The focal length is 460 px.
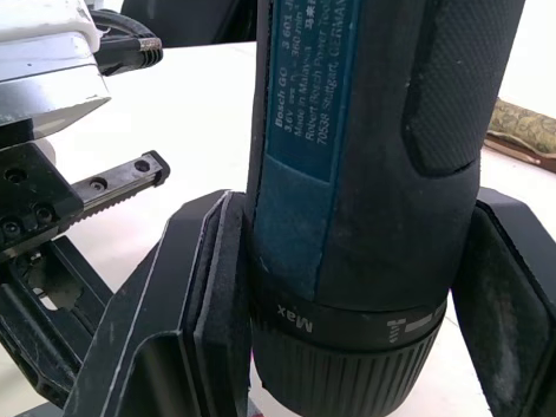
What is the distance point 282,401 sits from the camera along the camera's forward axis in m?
0.09

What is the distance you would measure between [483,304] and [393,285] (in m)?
0.02

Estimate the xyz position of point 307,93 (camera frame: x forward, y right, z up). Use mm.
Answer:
(61, 4, 15)

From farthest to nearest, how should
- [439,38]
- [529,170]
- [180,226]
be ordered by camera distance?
1. [529,170]
2. [180,226]
3. [439,38]

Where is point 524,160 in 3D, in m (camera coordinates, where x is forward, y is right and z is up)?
(0.508, 0.276, 0.054)

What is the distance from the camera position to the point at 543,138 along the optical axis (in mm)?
507

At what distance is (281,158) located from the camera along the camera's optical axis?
2.61 inches

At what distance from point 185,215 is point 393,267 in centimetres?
3.6

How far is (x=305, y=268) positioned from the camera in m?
0.07

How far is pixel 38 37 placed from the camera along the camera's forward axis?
0.10 m

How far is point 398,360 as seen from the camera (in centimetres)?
8.1

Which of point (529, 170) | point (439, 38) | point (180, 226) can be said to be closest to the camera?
point (439, 38)

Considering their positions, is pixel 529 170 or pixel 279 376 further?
pixel 529 170

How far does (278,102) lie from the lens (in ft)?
0.21

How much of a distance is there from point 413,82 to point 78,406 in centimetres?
5.7

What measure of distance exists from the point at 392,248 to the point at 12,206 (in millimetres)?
102

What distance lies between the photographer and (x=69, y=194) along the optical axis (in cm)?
13.2

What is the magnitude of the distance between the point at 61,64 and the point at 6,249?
0.05 metres

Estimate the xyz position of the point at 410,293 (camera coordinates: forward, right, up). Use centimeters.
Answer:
(7.3, 2.1, -1.3)

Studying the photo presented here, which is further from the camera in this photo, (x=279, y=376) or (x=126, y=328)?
(x=279, y=376)

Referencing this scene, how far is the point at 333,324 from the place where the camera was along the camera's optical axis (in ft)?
0.24

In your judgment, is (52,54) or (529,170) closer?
(52,54)
